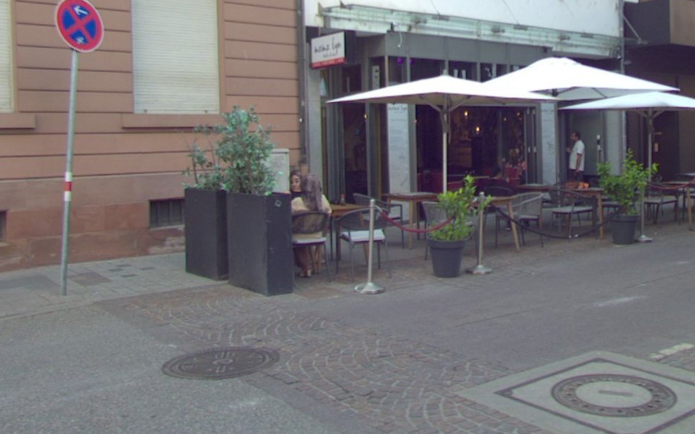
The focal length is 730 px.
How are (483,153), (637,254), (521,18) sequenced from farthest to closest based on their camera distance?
(483,153)
(521,18)
(637,254)

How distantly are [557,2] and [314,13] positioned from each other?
6.11 meters

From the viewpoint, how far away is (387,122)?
14345 mm

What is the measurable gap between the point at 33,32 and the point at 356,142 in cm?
643

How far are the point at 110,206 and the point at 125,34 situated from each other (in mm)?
2260

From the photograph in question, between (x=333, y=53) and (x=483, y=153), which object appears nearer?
(x=333, y=53)

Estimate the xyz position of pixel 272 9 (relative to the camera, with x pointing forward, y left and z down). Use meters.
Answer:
(11.34, 1.15, -3.13)

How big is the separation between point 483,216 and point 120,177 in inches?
196

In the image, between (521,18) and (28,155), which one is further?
(521,18)

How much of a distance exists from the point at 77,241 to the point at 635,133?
12.3 metres

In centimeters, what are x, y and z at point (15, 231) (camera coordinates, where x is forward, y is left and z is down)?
(968, 402, 14)

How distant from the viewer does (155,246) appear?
1062cm

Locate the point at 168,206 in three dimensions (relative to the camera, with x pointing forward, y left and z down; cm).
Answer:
(1091, 252, -17)

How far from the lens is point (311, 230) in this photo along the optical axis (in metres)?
8.14

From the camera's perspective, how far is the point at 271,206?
24.9 feet

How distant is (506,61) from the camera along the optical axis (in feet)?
46.7

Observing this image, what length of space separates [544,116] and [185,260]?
8.23 meters

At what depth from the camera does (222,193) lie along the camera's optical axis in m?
8.52

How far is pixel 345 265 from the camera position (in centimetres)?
943

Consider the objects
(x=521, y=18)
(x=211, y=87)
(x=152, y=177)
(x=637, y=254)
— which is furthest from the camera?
(x=521, y=18)

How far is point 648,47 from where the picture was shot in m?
16.1

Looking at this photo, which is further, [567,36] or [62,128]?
[567,36]

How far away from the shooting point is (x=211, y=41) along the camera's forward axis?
11122mm
